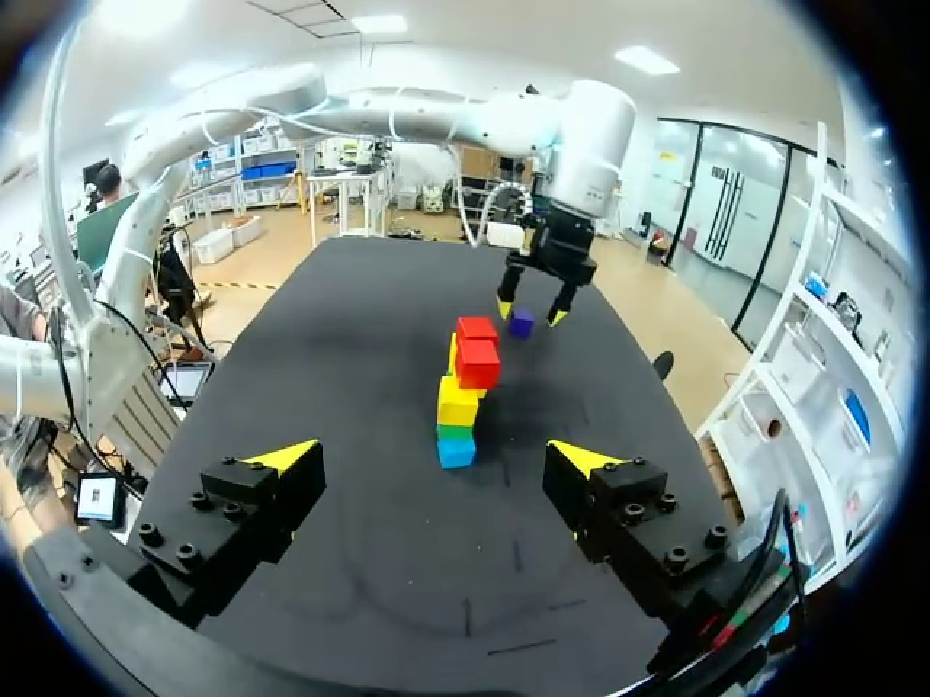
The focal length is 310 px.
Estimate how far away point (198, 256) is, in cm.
220.4
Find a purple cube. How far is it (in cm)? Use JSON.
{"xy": [520, 318], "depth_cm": 46.0}
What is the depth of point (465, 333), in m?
0.26
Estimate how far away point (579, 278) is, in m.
0.37
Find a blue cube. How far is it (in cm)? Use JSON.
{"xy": [457, 450], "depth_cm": 27.0}
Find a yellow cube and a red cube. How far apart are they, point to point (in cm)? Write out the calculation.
Yellow cube: at (457, 410), depth ≈ 24.7 cm
Red cube: at (475, 359), depth ≈ 23.9 cm
Offset in the image plane ≈ 4.5 cm
Depth offset = 24.7 - 23.9 = 0.8 cm
Total distance = sqrt(offset in the image plane^2 + depth offset^2) = sqrt(4.5^2 + 0.8^2) = 4.6 cm
